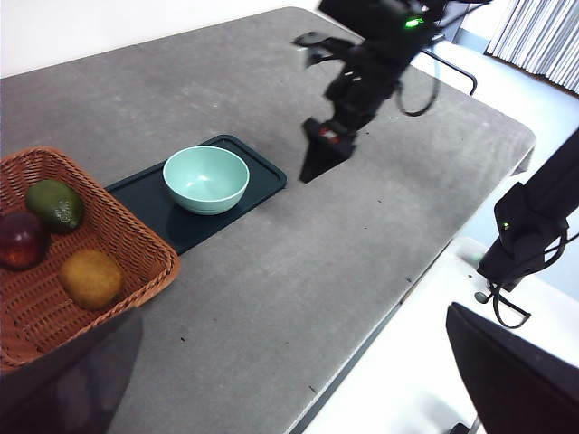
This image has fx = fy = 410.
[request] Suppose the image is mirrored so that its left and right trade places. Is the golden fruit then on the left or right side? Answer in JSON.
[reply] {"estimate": "right"}
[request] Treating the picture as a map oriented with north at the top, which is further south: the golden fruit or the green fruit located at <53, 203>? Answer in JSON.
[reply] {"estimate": "the golden fruit"}
